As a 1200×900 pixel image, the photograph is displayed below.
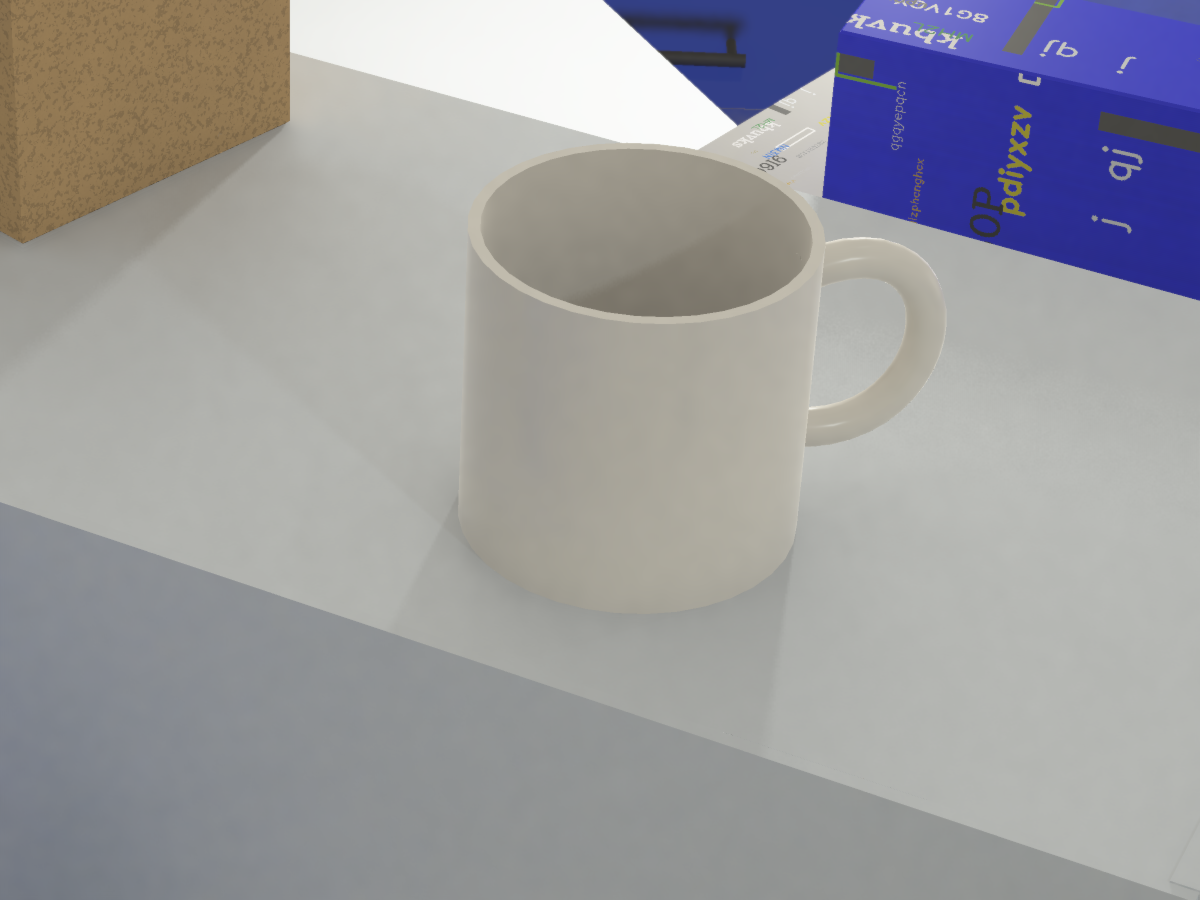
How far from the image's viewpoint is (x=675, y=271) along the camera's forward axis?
32.99 inches

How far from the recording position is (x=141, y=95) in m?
0.94

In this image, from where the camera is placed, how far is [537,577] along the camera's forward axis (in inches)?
31.49

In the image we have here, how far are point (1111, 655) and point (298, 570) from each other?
0.19m

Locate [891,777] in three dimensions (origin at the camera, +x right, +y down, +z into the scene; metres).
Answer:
(0.065, 0.073, 0.752)

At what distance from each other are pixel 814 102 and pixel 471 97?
433 millimetres

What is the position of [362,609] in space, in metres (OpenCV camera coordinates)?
(-0.056, 0.038, 0.794)

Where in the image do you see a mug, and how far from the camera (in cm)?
(656,407), 76.6 cm

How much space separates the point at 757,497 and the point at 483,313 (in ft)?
0.26

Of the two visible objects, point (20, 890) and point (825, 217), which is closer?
point (20, 890)

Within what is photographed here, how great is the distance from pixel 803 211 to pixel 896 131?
22.8cm

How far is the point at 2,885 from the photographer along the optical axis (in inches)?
35.23

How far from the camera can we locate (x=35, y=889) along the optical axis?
2.919 feet

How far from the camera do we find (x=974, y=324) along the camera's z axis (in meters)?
0.92

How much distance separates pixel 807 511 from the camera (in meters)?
0.84

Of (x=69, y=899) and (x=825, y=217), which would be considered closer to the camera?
(x=69, y=899)

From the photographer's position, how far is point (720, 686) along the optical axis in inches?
30.57

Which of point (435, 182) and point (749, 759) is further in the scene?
point (435, 182)
